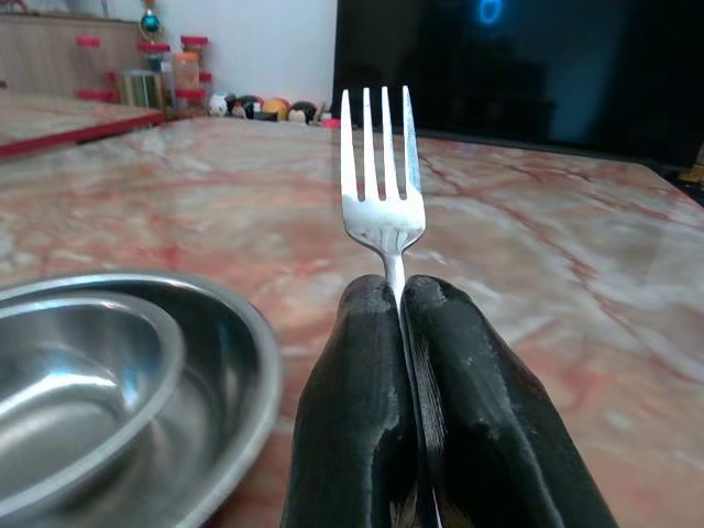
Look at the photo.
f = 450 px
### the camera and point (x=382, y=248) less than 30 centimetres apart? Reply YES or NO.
YES

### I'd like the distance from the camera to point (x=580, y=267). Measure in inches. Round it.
15 inches

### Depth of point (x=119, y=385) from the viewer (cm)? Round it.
21 centimetres

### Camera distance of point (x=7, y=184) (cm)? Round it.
51 centimetres

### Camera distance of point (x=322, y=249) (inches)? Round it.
16 inches

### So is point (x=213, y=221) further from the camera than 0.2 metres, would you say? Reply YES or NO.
YES

